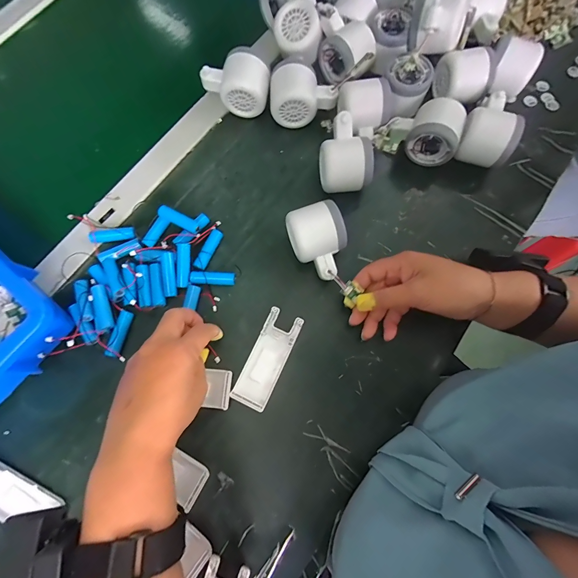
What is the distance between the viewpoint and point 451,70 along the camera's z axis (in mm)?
366

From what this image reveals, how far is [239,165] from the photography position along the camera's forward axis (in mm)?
395

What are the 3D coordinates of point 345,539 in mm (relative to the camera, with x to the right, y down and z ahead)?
(46, 205, 245)

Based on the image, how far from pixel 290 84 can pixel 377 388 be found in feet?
1.200

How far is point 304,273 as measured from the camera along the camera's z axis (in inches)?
13.86

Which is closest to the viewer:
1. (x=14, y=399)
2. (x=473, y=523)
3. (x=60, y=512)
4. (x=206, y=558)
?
(x=473, y=523)

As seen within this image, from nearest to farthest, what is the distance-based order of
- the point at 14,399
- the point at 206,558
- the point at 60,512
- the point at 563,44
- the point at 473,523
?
1. the point at 473,523
2. the point at 60,512
3. the point at 206,558
4. the point at 14,399
5. the point at 563,44

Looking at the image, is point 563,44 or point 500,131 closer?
point 500,131

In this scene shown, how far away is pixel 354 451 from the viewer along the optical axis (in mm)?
310

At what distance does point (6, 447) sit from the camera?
316 millimetres

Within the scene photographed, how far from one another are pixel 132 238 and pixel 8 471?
0.881 ft

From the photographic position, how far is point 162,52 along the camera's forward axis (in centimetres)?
51.1

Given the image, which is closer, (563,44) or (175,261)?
(175,261)

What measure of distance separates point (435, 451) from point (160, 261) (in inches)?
13.09

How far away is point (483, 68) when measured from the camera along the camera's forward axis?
14.25 inches

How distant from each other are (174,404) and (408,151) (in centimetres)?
38.5

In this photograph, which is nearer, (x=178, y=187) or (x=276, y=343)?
(x=276, y=343)

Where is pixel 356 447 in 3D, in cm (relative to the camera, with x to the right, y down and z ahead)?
(7.0, 16.4, 31.1)

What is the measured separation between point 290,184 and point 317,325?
181 millimetres

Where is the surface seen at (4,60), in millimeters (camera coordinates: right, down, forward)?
(-430, -345, 454)

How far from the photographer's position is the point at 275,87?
368 mm

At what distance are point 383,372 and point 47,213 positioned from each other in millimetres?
593

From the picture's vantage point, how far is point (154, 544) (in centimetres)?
19.5
